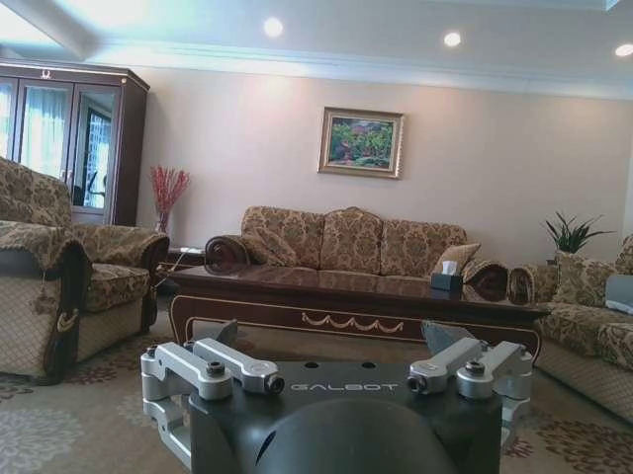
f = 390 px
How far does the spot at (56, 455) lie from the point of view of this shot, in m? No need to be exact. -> about 1.2 metres
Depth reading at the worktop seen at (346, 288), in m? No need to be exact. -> about 1.7 metres
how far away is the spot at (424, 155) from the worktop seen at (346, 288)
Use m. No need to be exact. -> about 2.4 metres
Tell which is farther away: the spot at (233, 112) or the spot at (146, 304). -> the spot at (233, 112)
